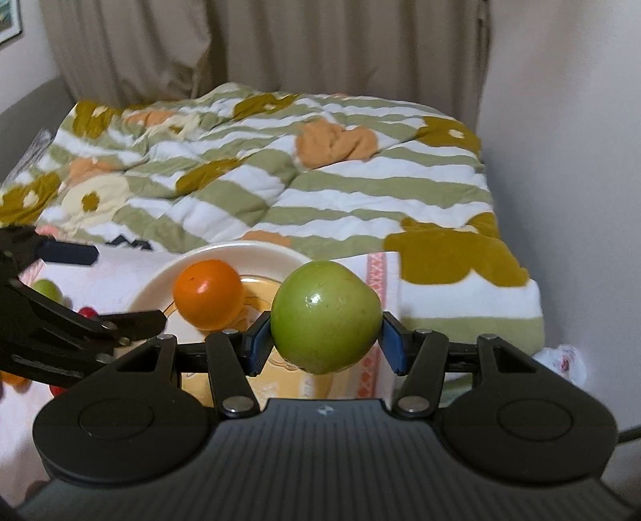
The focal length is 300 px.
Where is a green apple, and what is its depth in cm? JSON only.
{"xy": [325, 316], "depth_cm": 11.6}
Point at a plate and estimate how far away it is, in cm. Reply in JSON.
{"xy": [240, 253], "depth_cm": 26.2}
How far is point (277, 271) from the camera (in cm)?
25.9
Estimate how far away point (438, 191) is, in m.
0.63
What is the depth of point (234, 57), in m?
1.08
